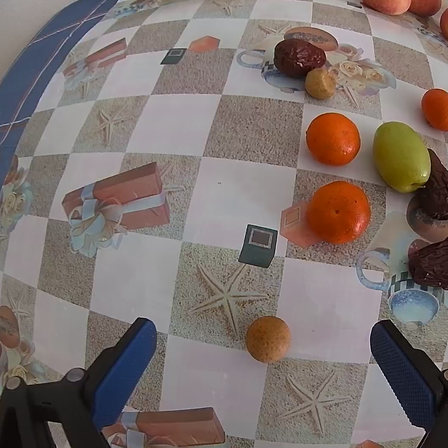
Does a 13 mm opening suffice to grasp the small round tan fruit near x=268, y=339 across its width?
No
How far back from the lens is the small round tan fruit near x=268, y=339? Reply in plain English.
Looks like 129 mm.
